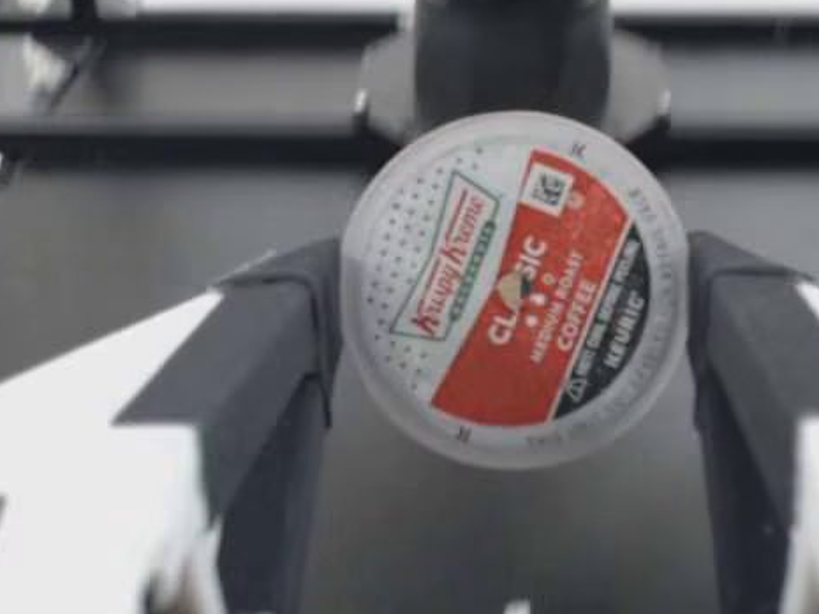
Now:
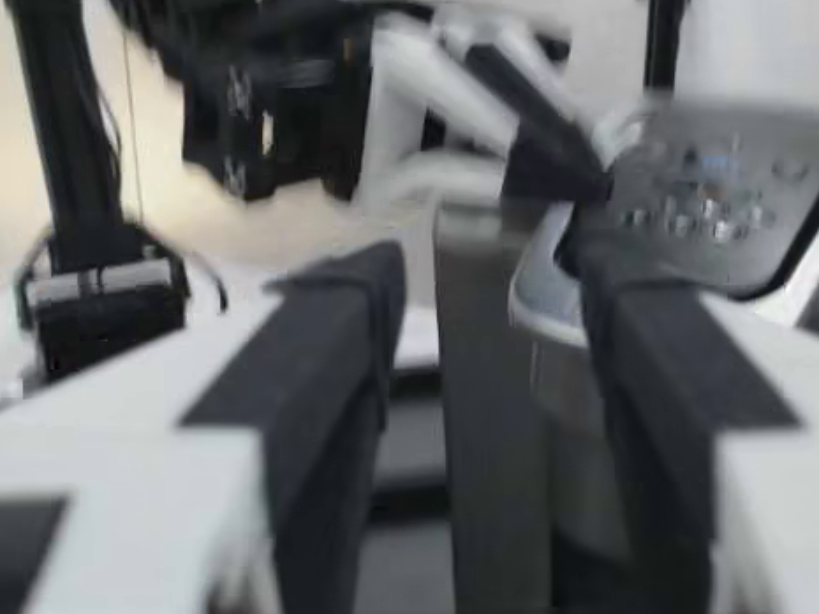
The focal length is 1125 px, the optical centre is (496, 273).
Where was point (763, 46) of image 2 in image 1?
out of view
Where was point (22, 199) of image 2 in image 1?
out of view
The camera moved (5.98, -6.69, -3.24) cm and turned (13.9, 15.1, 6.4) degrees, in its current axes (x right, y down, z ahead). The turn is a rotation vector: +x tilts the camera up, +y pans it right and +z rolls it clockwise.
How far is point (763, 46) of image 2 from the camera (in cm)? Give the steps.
Match in image 1: out of view, so can't triangulate
Depth: about 81.7 cm
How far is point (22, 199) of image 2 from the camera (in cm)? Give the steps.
Match in image 1: out of view, so can't triangulate
Depth: about 102.0 cm
